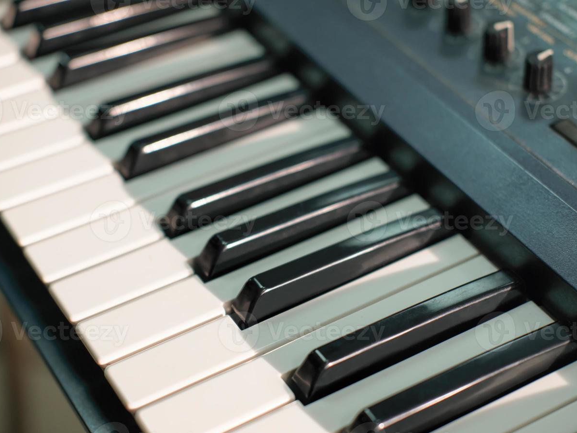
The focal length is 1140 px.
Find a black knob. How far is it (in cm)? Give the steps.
Position in the image: (539, 72)
Edges: (535, 93), (542, 50)
Apparent span = √((542 - 535)² + (93 - 50)²) = 44 px
Real span ≈ 1.5 cm
Distance = focal length × real span / apparent span = 1140 × 1.5 / 44 = 38.9 cm
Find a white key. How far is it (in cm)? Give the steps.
Position in the image: (269, 333)
Edges: (116, 387), (473, 248)
Apparent span = √((473 - 116)² + (387 - 248)²) = 383 px
Real span ≈ 12.7 cm
Distance = focal length × real span / apparent span = 1140 × 12.7 / 383 = 37.8 cm
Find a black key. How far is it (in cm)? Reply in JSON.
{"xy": [456, 394], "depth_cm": 35.2}
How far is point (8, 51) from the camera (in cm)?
48.3
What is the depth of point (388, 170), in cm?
42.6
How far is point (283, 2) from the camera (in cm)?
46.5
